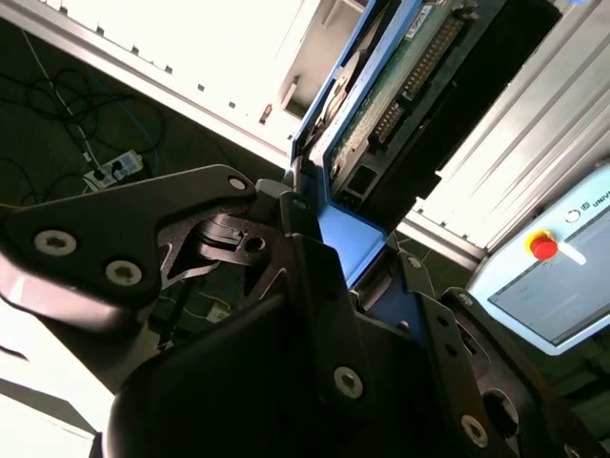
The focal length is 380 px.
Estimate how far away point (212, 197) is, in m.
0.10
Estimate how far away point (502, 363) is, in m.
0.10
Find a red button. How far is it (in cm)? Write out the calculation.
Pixel: (543, 247)
Opposite edges: (535, 239), (552, 256)
Apparent span = √((552 − 535)² + (256 − 239)²) = 24 px
True span ≈ 3.1 cm
Distance = focal length × true span / apparent span = 380 × 3.1 / 24 = 49.1 cm
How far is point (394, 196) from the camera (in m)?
0.12
